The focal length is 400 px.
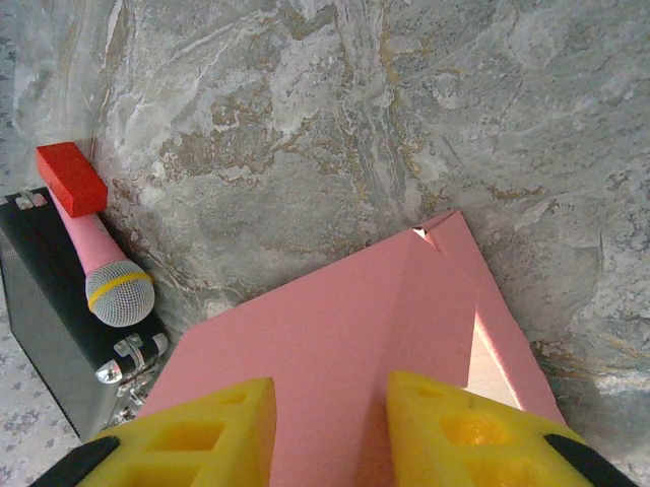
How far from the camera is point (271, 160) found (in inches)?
8.07

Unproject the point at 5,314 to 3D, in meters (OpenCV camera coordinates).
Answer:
(-0.586, 0.128, 0.717)

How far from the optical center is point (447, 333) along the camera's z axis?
0.414 ft

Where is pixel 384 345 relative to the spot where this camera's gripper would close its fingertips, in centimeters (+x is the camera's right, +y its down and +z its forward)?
(1.5, -0.7, 1.7)

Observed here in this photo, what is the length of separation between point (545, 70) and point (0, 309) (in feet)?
2.98

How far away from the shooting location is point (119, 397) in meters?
0.38

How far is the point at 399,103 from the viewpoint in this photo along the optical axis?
15.1cm

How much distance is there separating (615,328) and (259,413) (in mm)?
124

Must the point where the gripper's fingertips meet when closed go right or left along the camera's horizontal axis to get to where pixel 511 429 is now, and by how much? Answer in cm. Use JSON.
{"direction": "right", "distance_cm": 2.9}

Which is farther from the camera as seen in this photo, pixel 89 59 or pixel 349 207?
pixel 89 59

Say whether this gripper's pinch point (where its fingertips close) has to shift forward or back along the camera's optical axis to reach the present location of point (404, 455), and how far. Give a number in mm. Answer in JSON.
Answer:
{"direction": "back", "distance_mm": 20}

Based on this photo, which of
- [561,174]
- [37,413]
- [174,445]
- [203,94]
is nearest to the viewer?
[174,445]

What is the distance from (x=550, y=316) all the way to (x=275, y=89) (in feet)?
0.50

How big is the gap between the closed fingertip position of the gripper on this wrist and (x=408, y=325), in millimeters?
36

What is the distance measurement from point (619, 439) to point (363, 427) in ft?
0.38

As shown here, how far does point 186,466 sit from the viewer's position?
0.06 m

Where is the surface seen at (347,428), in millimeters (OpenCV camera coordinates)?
(5, 45, 96)

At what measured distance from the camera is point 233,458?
6.0 cm

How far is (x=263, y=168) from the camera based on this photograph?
0.21m

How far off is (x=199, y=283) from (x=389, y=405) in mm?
237

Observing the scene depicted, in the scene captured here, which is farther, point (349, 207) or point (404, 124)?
point (349, 207)

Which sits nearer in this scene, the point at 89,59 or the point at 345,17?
the point at 345,17

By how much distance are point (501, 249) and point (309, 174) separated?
0.306 feet

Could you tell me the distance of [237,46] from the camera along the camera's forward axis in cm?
19.1

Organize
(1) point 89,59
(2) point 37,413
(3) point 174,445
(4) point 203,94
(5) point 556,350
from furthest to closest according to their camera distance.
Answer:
(2) point 37,413 → (1) point 89,59 → (4) point 203,94 → (5) point 556,350 → (3) point 174,445

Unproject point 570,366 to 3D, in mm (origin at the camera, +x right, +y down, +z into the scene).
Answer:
(91, 46, 146)

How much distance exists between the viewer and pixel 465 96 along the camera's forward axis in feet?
0.44
